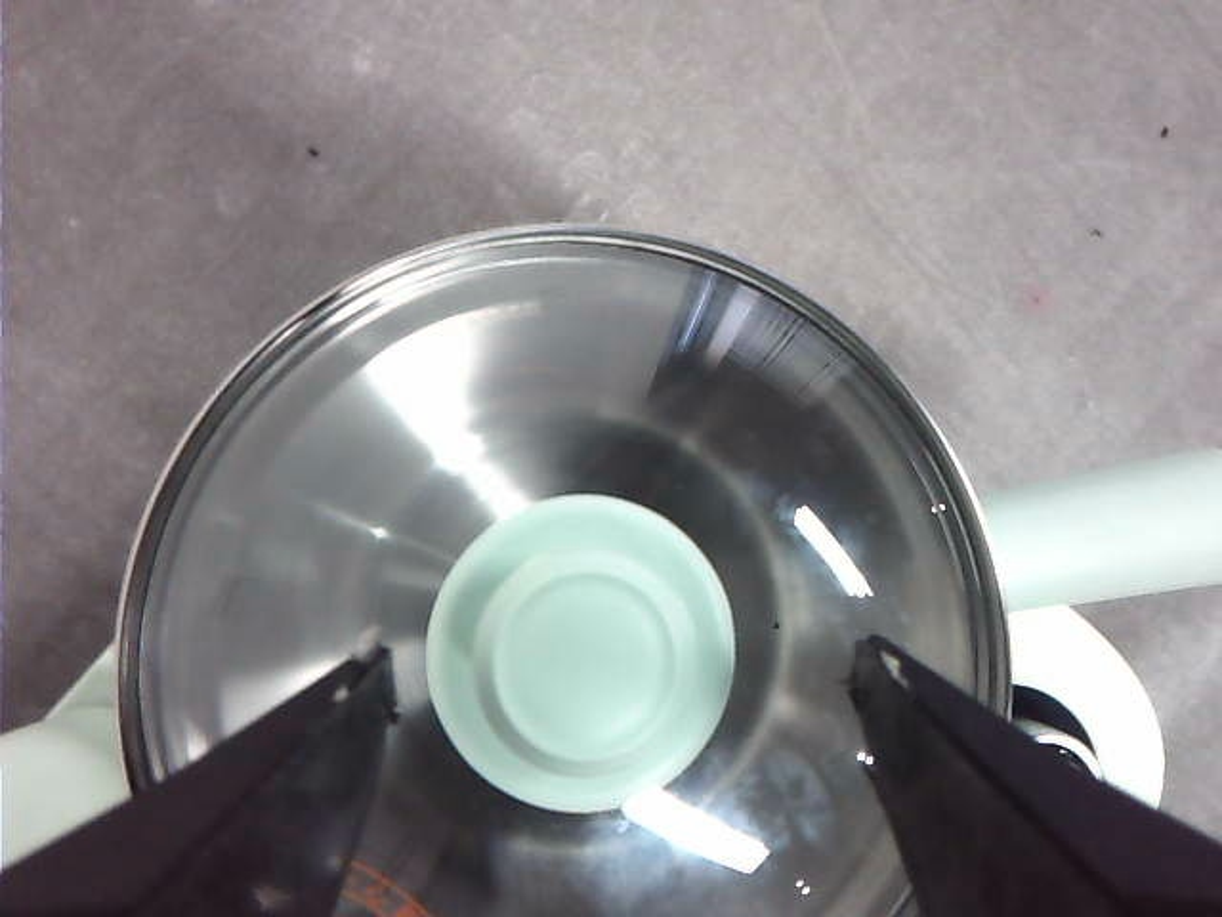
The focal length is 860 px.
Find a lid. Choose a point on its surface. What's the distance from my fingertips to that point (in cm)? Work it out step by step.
Where the fingertips would meet: pixel (632, 667), depth ≈ 12.3 cm
Lid: pixel (575, 652), depth ≈ 11.6 cm
Ahead = object depth - fingertip depth = 11.6 - 12.3 = -0.7 cm
Right of the fingertips ≈ -0.8 cm
Down from the fingertips ≈ -0.4 cm
Total distance = √(ahead² + right² + down²) = √((-0.7)² + (-0.8)² + (-0.4)²) = 1.1 cm
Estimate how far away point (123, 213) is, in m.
0.31
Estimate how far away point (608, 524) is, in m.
0.13
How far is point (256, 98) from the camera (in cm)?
32.1
